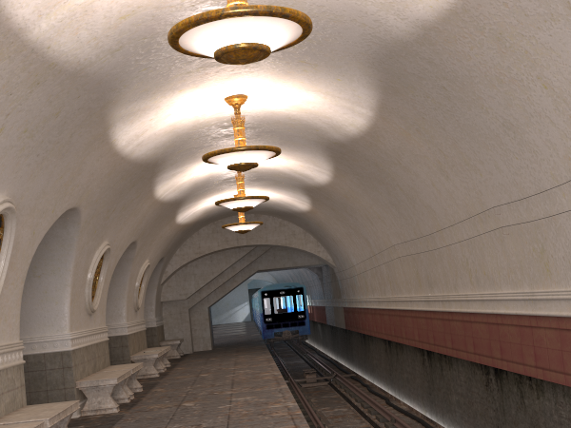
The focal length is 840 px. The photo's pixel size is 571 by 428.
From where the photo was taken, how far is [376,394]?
19.2m

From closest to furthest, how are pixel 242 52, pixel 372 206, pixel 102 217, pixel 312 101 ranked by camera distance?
pixel 242 52 → pixel 312 101 → pixel 102 217 → pixel 372 206

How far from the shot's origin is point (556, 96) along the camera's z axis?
661 centimetres

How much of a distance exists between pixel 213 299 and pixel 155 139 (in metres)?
16.2

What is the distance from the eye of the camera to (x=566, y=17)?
5684 mm

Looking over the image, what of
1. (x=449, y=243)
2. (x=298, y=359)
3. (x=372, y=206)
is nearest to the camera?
(x=449, y=243)

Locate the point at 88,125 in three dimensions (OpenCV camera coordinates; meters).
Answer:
(-2.09, -0.94, 8.95)

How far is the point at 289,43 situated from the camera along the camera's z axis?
6136mm

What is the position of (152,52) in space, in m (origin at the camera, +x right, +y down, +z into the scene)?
(-1.27, -1.54, 8.12)

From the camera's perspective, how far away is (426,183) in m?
11.2

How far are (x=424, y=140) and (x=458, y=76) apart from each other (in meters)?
2.25

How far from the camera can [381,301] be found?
1856 centimetres

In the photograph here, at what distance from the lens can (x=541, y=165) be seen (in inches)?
300

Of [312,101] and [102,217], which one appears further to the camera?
[102,217]

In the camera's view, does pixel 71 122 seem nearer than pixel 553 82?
No

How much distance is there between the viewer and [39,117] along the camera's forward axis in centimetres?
762

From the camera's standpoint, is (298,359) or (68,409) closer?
(68,409)

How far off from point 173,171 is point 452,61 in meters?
7.65

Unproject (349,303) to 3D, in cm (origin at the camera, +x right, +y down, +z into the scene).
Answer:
(183, 257, 2406)

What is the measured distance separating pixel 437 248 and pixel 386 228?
9.40 feet

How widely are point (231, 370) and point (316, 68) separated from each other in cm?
991

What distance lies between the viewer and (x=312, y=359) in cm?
3125

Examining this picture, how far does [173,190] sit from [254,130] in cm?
363
